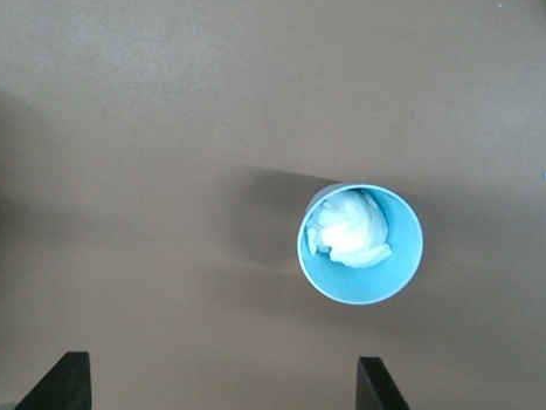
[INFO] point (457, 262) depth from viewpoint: 0.372 m
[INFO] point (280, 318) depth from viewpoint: 0.380 m
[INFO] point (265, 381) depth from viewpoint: 0.391 m
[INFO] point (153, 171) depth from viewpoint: 0.356 m
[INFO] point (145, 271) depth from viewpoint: 0.372 m
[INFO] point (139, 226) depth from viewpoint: 0.365 m
